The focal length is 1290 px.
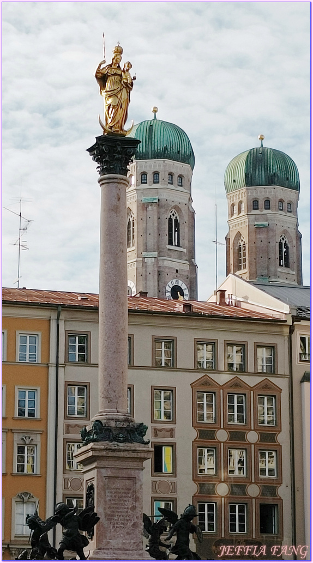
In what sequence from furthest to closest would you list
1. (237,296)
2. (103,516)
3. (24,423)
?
(237,296), (24,423), (103,516)

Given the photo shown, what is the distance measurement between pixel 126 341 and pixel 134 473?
12.3ft

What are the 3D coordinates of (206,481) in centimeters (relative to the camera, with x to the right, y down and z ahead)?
(234, 937, 6025)

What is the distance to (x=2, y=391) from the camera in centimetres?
5831

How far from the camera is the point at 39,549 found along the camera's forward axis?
108ft

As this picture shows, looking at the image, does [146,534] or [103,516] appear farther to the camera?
[146,534]

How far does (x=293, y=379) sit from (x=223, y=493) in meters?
6.82

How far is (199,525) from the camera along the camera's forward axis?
59062 millimetres

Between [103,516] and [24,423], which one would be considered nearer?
[103,516]

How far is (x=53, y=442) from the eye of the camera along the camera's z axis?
191ft

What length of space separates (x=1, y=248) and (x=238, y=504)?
105 ft

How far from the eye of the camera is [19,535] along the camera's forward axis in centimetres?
5678

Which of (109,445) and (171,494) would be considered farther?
(171,494)

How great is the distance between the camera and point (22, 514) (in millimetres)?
57031

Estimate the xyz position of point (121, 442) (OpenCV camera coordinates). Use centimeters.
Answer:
(-88, 409, 3275)

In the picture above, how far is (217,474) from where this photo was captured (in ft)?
199

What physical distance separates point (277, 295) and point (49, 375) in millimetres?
20320

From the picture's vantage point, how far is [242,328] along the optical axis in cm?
6309

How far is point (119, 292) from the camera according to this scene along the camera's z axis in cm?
3447

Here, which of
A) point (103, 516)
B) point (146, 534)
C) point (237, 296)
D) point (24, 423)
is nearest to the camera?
point (103, 516)

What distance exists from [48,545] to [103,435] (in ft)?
10.5

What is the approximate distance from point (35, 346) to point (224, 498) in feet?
37.2

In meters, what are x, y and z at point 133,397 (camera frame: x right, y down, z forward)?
(-1.08, 5.37, 59.75)
